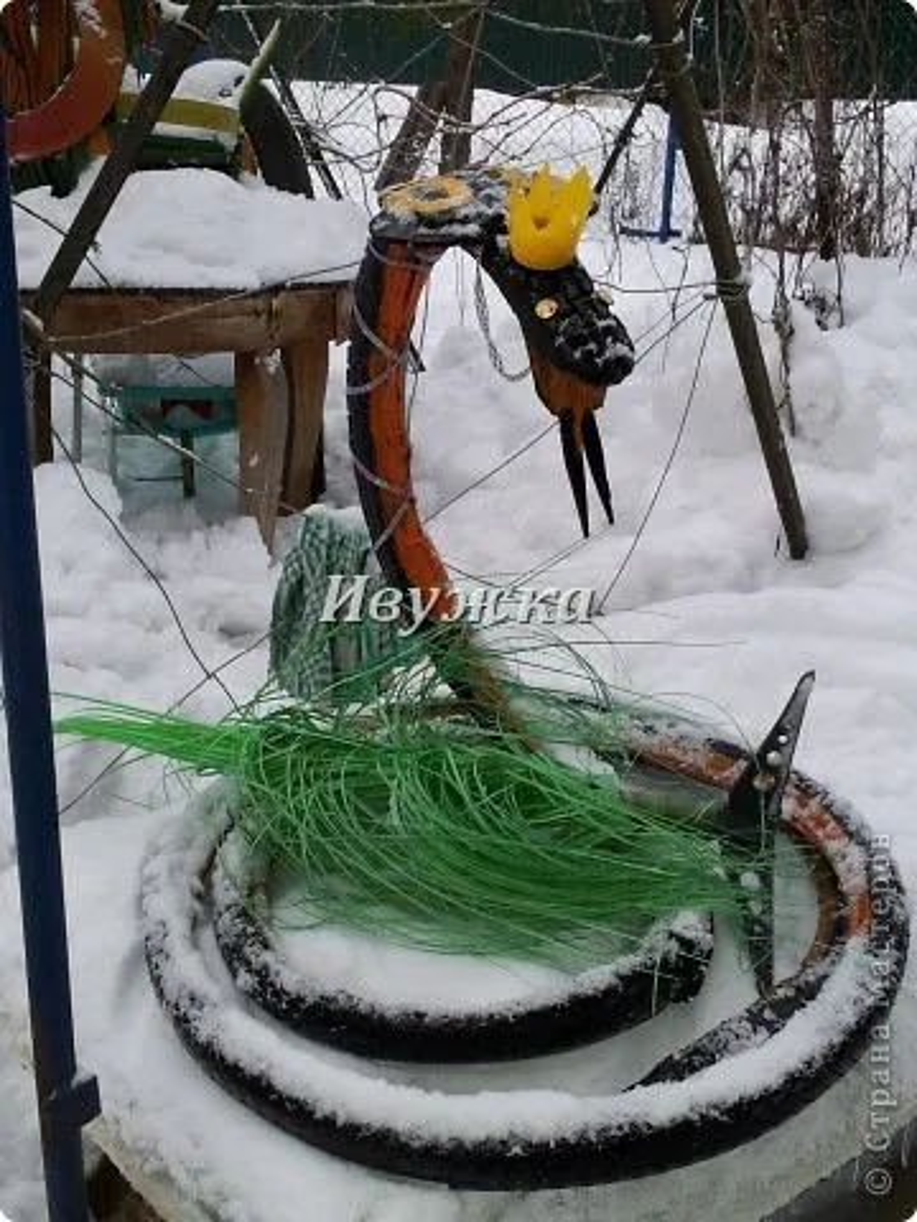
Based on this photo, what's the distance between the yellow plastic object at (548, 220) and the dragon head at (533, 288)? 0.06 meters
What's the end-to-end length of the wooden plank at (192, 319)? 0.44 meters
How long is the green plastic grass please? 0.61 meters
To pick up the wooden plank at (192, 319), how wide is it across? 0.09 meters
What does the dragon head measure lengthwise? 0.32 meters
